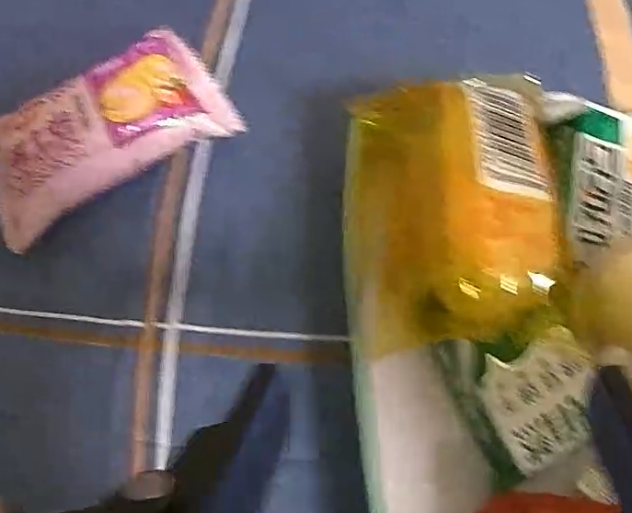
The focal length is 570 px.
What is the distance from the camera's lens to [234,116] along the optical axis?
0.228m

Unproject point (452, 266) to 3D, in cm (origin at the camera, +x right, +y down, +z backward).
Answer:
(3.7, 0.3, -15.2)

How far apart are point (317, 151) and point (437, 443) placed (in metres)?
0.129

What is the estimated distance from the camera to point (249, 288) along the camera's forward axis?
0.714ft

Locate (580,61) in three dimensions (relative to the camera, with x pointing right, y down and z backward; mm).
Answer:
(135, -103, -258)

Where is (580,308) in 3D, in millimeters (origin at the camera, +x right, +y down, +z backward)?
(94, 20, -186)

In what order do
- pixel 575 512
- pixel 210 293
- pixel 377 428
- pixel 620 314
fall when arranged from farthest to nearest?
pixel 210 293, pixel 377 428, pixel 620 314, pixel 575 512

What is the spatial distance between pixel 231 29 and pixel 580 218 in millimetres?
188

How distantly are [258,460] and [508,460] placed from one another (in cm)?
11.0

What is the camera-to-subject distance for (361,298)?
0.180m

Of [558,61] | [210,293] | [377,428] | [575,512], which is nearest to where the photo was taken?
[575,512]

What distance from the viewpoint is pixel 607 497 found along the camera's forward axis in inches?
6.55

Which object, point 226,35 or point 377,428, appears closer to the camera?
point 377,428

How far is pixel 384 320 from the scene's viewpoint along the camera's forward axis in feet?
0.532

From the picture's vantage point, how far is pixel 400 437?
193 millimetres

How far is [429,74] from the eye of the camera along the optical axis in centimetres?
25.4

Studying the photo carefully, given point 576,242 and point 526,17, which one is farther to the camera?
point 526,17

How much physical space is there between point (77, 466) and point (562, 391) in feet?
0.589

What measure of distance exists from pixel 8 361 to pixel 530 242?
204 mm

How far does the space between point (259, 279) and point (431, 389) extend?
77 millimetres

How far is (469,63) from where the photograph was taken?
0.840ft

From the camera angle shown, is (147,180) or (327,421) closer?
(327,421)

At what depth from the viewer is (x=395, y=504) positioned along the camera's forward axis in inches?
7.27
